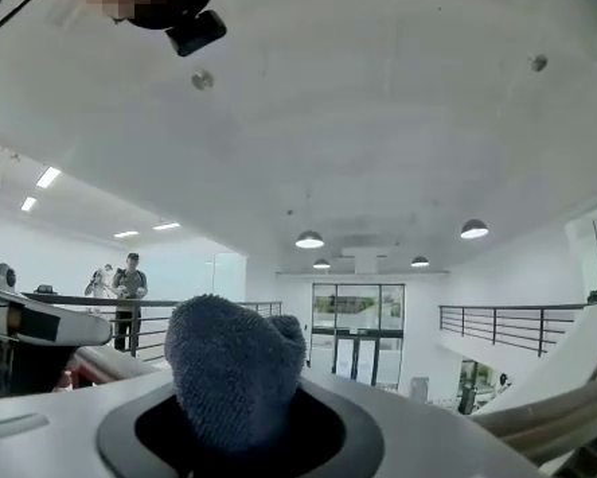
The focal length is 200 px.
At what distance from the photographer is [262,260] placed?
505.0cm

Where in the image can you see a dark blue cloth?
[235, 368]

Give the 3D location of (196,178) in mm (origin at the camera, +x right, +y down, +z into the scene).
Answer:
(-1356, -881, 2576)

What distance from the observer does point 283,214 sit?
4.941m

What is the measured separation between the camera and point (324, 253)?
6.709m

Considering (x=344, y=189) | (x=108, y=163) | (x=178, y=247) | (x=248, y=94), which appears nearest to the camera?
(x=108, y=163)

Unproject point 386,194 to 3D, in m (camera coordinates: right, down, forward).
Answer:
(1.744, -0.888, 4.081)

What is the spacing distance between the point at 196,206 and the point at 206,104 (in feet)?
4.353

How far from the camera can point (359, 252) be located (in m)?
5.488

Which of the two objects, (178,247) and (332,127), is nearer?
(332,127)

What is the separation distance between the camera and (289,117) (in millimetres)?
2506

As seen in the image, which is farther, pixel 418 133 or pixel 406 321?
pixel 406 321

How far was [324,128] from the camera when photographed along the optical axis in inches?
105.85

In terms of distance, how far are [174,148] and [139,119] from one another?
1.851 feet

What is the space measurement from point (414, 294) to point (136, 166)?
7631mm

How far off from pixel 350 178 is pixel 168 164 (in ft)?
9.484

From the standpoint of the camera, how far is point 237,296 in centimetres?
447.8

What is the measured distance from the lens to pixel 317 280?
7052mm
